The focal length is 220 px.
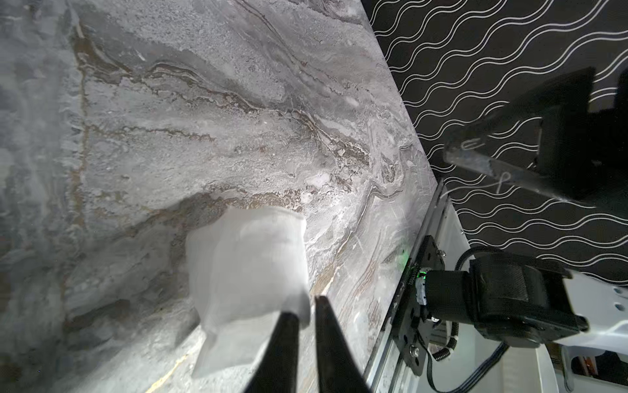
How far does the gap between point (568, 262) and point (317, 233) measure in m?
0.580

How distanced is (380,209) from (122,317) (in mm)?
293

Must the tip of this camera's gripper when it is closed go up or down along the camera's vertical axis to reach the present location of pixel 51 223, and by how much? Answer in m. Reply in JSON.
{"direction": "up", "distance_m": 0.033}

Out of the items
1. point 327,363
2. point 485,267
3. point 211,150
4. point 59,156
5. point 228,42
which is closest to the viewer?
point 327,363

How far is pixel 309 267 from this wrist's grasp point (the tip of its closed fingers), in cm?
11.9

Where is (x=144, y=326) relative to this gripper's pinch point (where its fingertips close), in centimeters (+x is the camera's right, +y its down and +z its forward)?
(-9.4, 2.4, 2.9)

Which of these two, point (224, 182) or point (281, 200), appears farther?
point (281, 200)

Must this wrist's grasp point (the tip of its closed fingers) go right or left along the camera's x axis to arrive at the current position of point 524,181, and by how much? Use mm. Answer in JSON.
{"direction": "right", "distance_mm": 136}

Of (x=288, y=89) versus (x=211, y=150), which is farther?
(x=288, y=89)

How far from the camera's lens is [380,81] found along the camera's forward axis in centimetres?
42.2

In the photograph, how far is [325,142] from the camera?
0.270 m

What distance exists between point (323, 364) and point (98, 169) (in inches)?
5.94

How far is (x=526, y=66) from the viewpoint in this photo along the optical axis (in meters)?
0.382

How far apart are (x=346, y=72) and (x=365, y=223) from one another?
21.9cm

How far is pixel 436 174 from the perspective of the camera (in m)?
0.547

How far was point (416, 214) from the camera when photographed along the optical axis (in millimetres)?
402

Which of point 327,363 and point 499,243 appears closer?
point 327,363

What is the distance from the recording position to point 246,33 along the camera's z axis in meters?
0.222

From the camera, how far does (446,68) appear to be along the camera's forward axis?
45.1 centimetres

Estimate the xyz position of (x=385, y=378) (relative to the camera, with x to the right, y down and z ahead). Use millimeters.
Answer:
(87, 205, 249)

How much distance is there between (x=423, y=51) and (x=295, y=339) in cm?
56.0

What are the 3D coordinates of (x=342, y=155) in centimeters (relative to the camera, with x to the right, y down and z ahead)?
(4.4, -3.8, 28.8)

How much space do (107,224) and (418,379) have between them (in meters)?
0.367

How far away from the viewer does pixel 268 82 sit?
0.228 metres

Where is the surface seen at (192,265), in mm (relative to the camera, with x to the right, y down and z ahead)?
(-77, 49, 145)

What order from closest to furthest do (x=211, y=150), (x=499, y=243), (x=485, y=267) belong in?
(x=211, y=150) → (x=485, y=267) → (x=499, y=243)

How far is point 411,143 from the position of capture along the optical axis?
456mm
